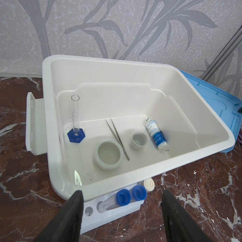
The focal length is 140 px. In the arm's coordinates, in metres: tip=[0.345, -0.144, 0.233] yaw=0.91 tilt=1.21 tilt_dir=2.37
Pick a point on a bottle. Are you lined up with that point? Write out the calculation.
Bottle: pixel (156, 133)
Where the gripper would land if lowered straight down: (87, 231)
Offset right in the picture ~ 0.162 m
Offset up in the picture ~ 0.215 m
Picture right, in the arm's axes = (cos(yaw), sin(yaw)) = (cos(0.91), sin(0.91)) = (0.614, 0.790)
Picture up, in the arm's axes = (-sin(yaw), cos(yaw)) = (-0.790, 0.614)
Move = offset right * picture right + offset up * picture up = 0.162 * (0.614, 0.790) + 0.215 * (-0.790, 0.614) = (-0.070, 0.260) m
Target = tip + move = (0.345, -0.144) + (-0.070, 0.260) = (0.275, 0.116) m
Distance to move = sqrt((-0.070)**2 + 0.260**2) = 0.269 m
Lined up (within 0.02 m)? 0.269 >= 0.02, so no
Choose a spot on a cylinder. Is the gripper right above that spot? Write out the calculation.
Cylinder: pixel (74, 117)
Where the gripper would land if lowered straight down: (87, 231)
Offset right in the picture ~ -0.070 m
Offset up in the picture ~ 0.213 m
Picture right, in the arm's axes = (cos(yaw), sin(yaw)) = (cos(0.91), sin(0.91)) = (0.614, 0.790)
Picture up, in the arm's axes = (-sin(yaw), cos(yaw)) = (-0.790, 0.614)
Move = offset right * picture right + offset up * picture up = -0.070 * (0.614, 0.790) + 0.213 * (-0.790, 0.614) = (-0.211, 0.075) m
Target = tip + move = (0.345, -0.144) + (-0.211, 0.075) = (0.134, -0.069) m
Distance to move = sqrt((-0.211)**2 + 0.075**2) = 0.224 m
Lined up (within 0.02 m)? 0.224 >= 0.02, so no
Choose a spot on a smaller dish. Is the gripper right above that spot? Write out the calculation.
Smaller dish: pixel (138, 141)
Where the gripper would land if lowered straight down: (87, 231)
Offset right in the picture ~ 0.107 m
Offset up in the picture ~ 0.185 m
Picture right, in the arm's axes = (cos(yaw), sin(yaw)) = (cos(0.91), sin(0.91)) = (0.614, 0.790)
Picture up, in the arm's axes = (-sin(yaw), cos(yaw)) = (-0.790, 0.614)
Move = offset right * picture right + offset up * picture up = 0.107 * (0.614, 0.790) + 0.185 * (-0.790, 0.614) = (-0.080, 0.198) m
Target = tip + move = (0.345, -0.144) + (-0.080, 0.198) = (0.265, 0.054) m
Distance to move = sqrt((-0.080)**2 + 0.198**2) = 0.214 m
Lined up (within 0.02 m)? 0.214 >= 0.02, so no
